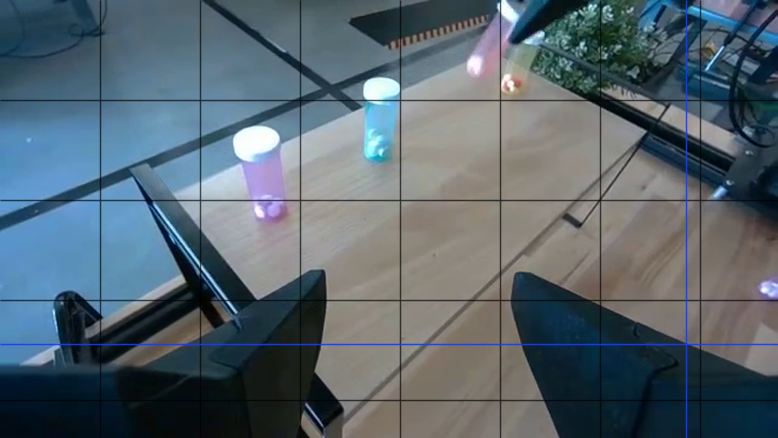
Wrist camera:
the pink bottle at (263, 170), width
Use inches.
0.9 in or so.

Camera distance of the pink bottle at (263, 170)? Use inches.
9.4 in from the camera.

